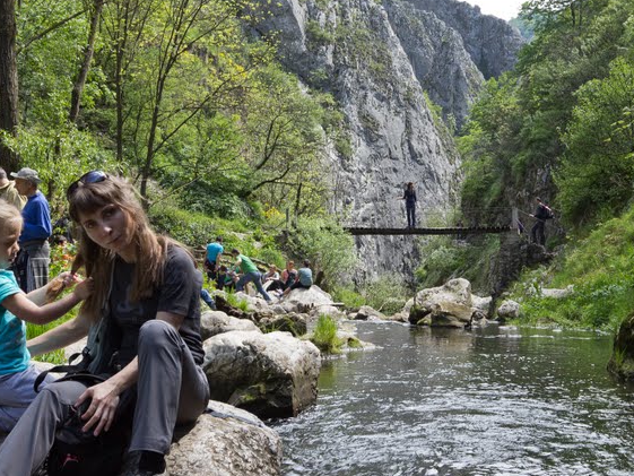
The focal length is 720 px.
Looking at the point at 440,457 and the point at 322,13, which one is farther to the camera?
the point at 322,13

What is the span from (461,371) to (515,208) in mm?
28698

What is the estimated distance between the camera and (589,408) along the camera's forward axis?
8.24 metres

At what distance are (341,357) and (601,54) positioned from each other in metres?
29.0

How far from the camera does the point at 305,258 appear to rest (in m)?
31.8

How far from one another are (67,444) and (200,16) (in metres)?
21.9

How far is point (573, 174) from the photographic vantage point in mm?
30492

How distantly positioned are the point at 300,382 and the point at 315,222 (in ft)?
78.5

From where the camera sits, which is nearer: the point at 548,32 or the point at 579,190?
the point at 579,190

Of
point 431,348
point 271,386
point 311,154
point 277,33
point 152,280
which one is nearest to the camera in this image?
point 152,280

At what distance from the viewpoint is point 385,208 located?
2957 inches

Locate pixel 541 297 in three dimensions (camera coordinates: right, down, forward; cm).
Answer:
(689, 182, 2226)

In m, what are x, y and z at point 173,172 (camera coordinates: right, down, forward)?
(-5.71, -2.63, 28.81)

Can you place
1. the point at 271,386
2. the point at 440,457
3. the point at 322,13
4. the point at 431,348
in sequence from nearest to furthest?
the point at 440,457, the point at 271,386, the point at 431,348, the point at 322,13

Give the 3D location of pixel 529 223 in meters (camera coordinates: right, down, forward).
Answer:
(11.29, -0.80, 38.46)

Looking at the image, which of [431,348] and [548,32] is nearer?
[431,348]

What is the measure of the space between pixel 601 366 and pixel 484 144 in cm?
3625

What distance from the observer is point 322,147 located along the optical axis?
35.2m

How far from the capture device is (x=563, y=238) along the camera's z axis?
31.9 meters

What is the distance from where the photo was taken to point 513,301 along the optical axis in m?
24.0

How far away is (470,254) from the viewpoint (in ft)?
148

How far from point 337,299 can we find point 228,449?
89.5 ft

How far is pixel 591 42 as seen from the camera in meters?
37.8
